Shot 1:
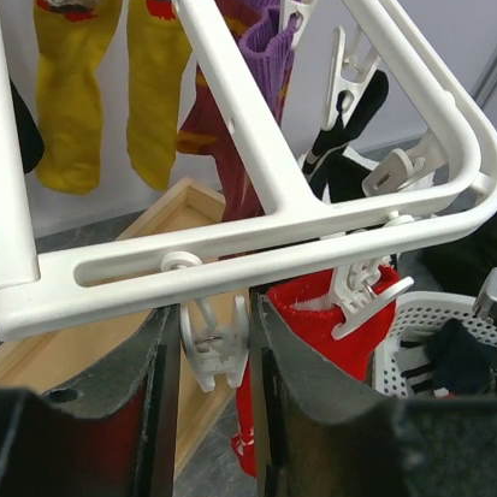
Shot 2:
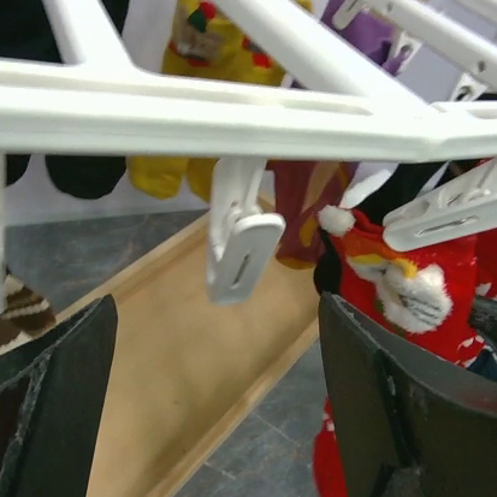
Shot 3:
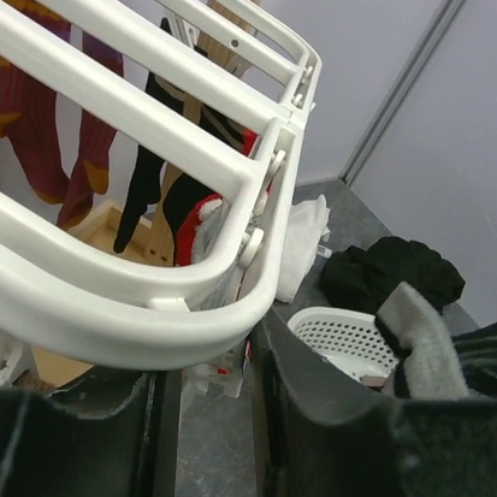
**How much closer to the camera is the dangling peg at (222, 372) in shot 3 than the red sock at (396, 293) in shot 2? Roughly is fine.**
3in

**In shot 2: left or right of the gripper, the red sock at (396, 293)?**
right

